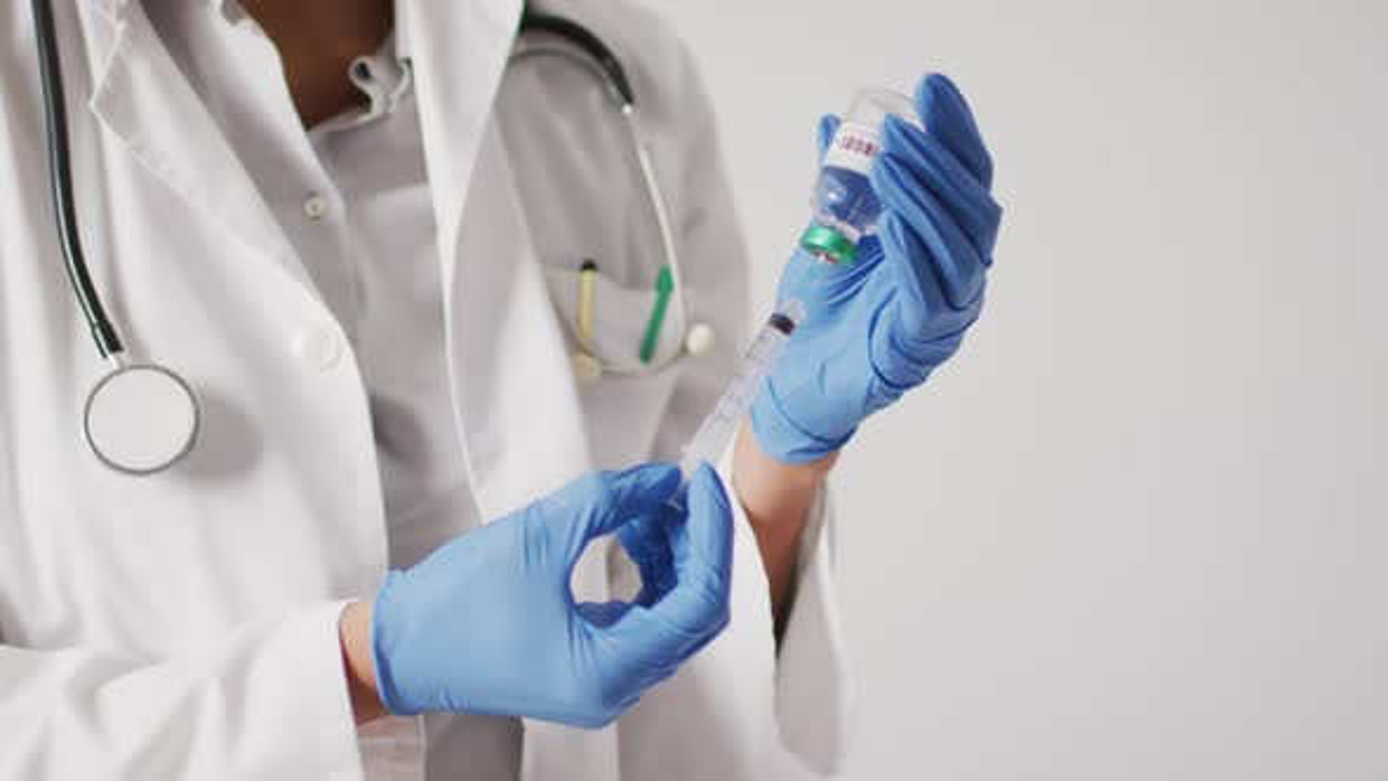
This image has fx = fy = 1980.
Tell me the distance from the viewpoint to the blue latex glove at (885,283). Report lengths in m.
The depth is 0.852 meters.
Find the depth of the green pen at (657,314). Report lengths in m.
0.982 meters or so.
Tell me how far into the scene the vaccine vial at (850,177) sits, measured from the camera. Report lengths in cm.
81.8 centimeters.
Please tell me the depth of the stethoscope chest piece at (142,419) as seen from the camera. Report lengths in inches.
Roughly 32.1 inches from the viewpoint.
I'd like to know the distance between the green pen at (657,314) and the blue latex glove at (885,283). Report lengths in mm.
I'd say 165 millimeters.
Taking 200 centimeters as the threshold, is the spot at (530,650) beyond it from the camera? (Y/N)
N
